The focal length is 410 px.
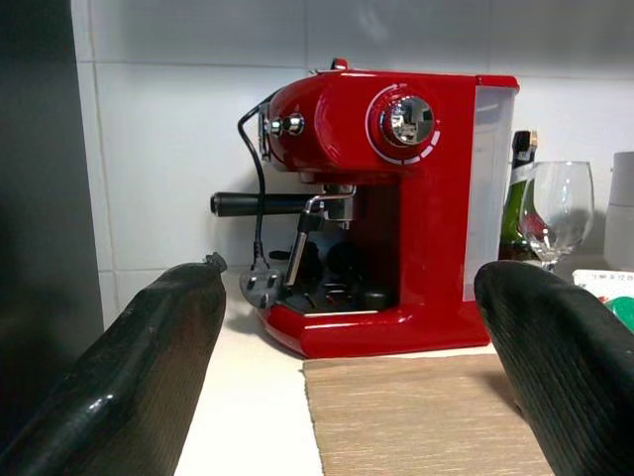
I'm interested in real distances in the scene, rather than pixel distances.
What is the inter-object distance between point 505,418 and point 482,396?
2.9 cm

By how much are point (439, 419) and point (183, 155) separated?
420 mm

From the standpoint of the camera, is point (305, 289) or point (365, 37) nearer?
point (305, 289)

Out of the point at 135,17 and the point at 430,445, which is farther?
the point at 135,17

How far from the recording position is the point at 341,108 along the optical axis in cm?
33.6

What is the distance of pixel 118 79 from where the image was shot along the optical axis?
48.9 cm

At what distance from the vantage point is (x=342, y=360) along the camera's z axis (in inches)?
14.15

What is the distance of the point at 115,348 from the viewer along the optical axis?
6.2cm

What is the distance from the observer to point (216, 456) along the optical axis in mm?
244

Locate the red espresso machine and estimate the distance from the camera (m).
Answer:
[386,198], 0.393 m

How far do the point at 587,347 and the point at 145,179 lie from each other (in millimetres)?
527

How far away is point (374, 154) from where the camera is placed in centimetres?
34.8

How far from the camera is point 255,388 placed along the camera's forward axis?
320mm

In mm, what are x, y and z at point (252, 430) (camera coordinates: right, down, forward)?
(-47, 129, 268)

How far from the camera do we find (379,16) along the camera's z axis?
535 mm

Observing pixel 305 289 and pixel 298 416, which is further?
pixel 305 289

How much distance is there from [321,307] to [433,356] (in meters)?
0.115

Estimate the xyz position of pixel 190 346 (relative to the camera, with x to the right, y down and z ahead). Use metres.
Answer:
(-0.025, 0.021, 0.077)
